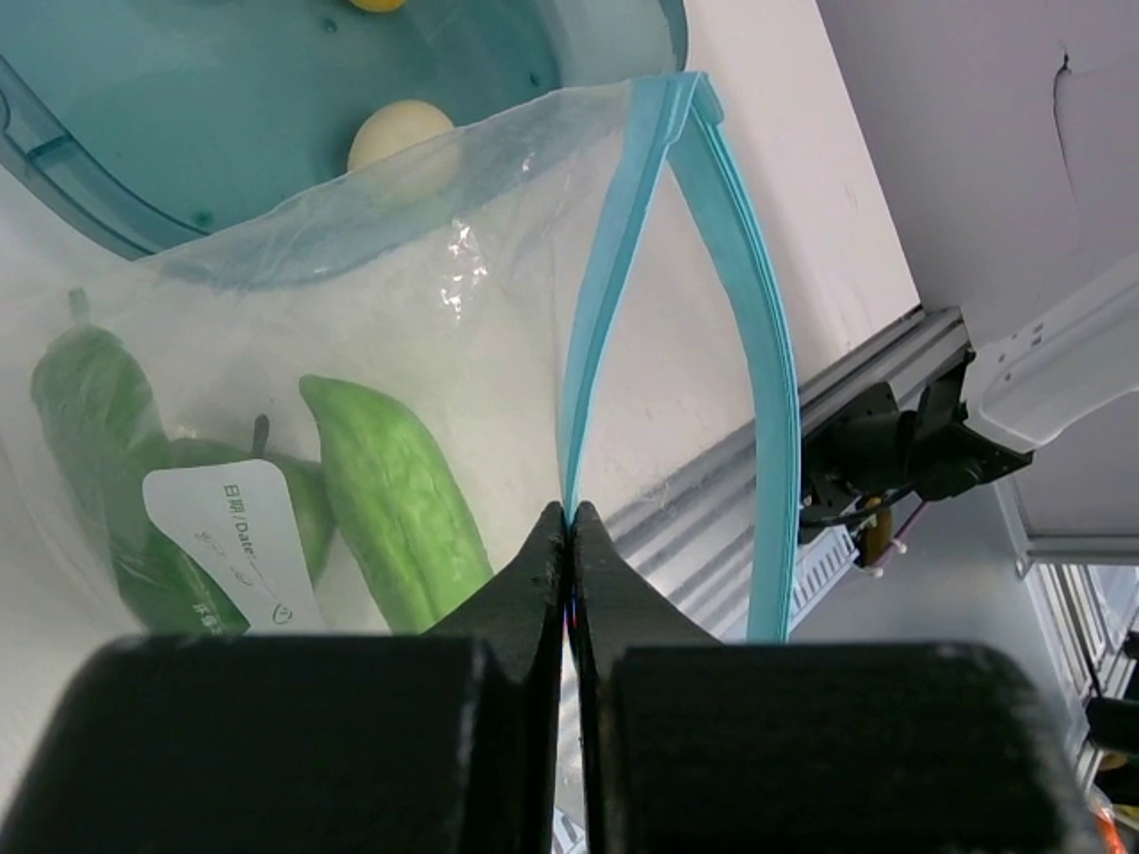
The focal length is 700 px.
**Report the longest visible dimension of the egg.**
I'd say 4.9 centimeters.

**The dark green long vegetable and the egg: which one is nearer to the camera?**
The dark green long vegetable is closer to the camera.

